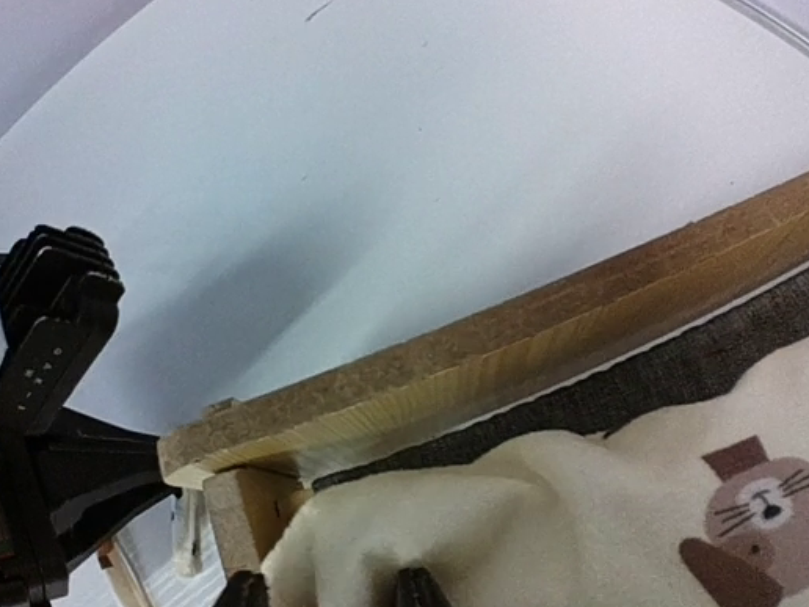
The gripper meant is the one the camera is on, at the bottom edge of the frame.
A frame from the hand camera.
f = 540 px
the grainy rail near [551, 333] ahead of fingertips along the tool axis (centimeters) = 3
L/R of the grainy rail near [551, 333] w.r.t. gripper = right
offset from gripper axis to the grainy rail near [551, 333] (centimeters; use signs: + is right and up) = [5, 4]
